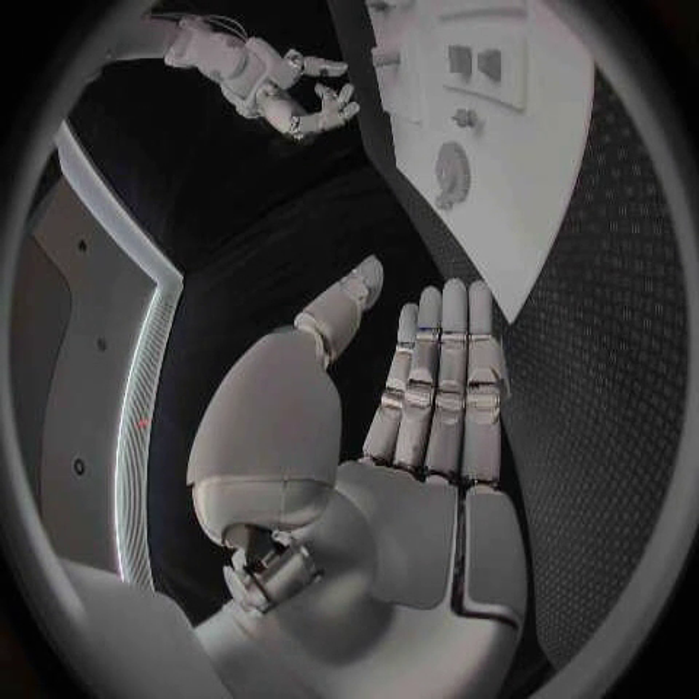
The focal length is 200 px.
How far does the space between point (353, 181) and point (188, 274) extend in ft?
6.321

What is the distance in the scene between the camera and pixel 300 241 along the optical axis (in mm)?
1277

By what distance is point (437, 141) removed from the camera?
21.0 centimetres

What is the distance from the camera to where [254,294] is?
122.5 centimetres

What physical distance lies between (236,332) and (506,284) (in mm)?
1321

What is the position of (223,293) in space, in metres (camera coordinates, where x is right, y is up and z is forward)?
(-1.010, 0.363, 1.362)

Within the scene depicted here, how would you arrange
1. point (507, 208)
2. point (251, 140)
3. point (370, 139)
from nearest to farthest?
point (507, 208) → point (370, 139) → point (251, 140)

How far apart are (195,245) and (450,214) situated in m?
2.198

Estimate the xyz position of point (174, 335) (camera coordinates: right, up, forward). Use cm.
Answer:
(-164.6, 11.4, 141.8)

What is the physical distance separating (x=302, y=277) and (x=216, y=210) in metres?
1.066

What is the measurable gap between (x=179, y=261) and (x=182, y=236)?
32.5 centimetres

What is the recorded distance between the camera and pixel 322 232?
1242 mm

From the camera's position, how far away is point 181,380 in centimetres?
115.7

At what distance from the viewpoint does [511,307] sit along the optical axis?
188 mm

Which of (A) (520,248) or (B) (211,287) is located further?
(B) (211,287)

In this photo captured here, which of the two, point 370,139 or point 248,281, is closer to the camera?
point 370,139

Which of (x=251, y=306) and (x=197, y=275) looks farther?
(x=197, y=275)

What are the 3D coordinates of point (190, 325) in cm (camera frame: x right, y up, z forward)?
(-137.6, 17.5, 137.0)

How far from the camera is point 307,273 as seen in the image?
1.142 meters

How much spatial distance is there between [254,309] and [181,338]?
879 millimetres

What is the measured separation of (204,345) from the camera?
1203 mm

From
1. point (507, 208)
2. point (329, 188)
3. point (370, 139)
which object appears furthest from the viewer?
point (329, 188)

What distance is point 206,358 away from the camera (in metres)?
1.149
